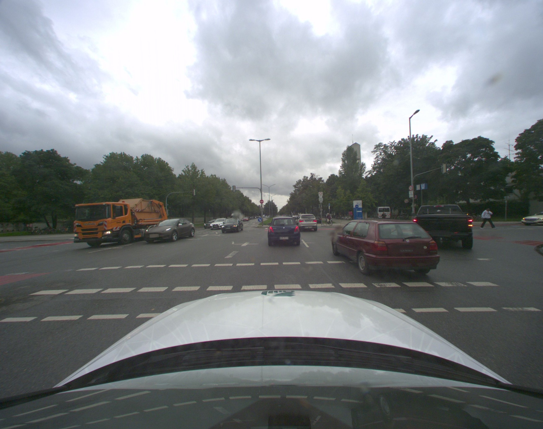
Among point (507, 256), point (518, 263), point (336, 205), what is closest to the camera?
point (518, 263)

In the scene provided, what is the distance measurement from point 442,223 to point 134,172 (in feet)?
149

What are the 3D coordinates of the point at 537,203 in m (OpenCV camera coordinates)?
(39.61, -1.44, 30.66)

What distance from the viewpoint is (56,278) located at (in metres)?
5.40

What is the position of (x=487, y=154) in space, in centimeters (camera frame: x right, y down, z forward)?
(2994, -824, 2863)

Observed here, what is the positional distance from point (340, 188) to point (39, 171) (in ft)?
189

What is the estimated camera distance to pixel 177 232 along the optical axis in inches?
572

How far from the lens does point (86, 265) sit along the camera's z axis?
281 inches

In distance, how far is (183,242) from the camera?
13.4 meters

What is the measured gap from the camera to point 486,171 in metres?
28.2

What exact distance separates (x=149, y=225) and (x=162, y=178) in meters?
26.9

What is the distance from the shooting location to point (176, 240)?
1432cm

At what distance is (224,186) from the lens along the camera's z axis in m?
59.5

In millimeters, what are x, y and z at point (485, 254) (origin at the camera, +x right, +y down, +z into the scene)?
(7734, 1491, 7484)

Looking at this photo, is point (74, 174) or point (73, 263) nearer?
point (73, 263)

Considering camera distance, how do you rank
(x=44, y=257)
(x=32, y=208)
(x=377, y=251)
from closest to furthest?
(x=377, y=251) → (x=44, y=257) → (x=32, y=208)

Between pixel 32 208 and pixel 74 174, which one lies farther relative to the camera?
pixel 74 174

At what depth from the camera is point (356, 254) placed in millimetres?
5451

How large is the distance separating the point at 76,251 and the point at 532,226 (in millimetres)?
33445

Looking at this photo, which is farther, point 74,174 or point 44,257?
point 74,174

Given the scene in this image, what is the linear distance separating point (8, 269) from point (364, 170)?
214 ft

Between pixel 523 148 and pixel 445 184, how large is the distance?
36.8 feet

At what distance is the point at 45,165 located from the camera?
32.1m
